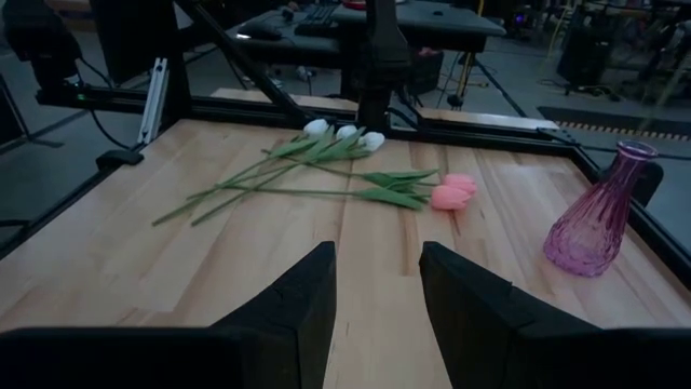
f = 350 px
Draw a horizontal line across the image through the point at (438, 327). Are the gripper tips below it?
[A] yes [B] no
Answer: B
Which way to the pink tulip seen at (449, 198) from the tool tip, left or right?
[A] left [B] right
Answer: B
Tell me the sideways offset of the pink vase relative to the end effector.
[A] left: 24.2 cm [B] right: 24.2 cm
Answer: B
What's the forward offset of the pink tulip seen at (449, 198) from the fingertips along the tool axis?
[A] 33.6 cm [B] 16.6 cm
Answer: A
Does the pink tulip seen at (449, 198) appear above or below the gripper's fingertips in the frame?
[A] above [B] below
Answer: A
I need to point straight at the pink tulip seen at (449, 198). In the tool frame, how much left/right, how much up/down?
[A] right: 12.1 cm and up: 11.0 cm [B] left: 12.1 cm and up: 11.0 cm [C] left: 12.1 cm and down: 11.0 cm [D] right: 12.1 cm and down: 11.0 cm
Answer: D
